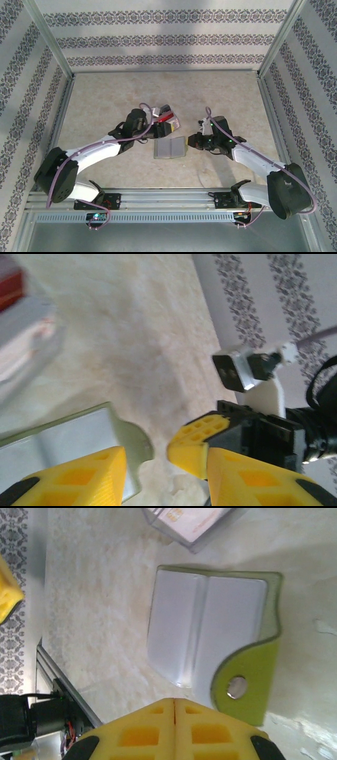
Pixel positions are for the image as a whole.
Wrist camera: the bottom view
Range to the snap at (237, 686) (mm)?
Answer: Around 140 mm.
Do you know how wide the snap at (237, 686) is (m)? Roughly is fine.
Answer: Around 0.01 m.
